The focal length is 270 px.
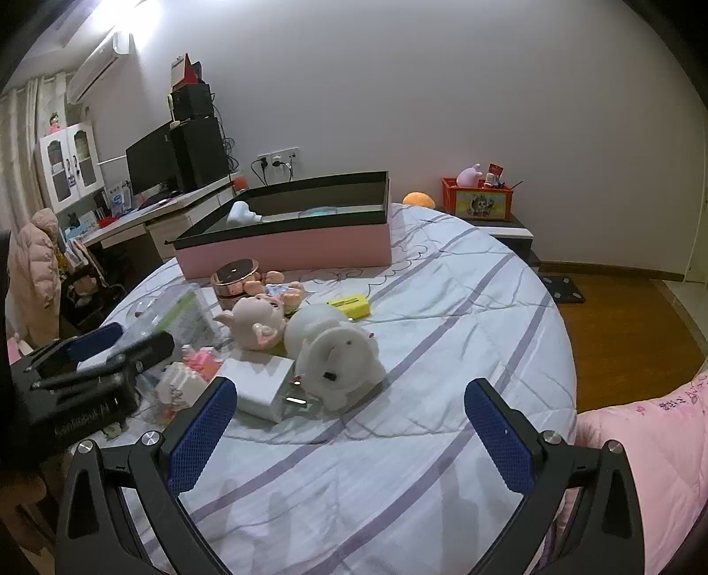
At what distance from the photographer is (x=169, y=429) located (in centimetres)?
6.7

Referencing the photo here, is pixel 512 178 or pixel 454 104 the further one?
pixel 512 178

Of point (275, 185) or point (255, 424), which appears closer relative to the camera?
point (255, 424)

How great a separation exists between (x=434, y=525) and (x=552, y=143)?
5.520ft

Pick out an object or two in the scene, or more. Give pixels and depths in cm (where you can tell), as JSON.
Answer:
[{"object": "pink pig", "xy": [259, 323], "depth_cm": 16.6}, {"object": "yellow bar", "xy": [350, 305]}, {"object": "white charger block", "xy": [261, 385], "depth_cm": 15.2}, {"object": "pink quilt", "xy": [655, 451]}]

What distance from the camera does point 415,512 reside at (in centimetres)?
9.4

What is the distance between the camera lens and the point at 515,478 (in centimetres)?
6.0

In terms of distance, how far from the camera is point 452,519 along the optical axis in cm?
8.7

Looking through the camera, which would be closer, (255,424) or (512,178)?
(255,424)

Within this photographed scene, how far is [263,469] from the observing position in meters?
0.12

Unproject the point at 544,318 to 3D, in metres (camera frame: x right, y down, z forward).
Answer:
(0.161, 0.012, 0.182)

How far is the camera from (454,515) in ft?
0.29

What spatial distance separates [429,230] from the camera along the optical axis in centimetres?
33.7

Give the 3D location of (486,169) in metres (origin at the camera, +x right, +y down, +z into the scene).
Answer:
(0.717, -0.695, 1.165)

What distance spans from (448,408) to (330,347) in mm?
75

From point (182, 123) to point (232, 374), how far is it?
4.565 ft

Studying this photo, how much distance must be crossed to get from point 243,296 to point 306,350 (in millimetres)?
94

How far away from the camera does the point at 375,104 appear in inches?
42.07
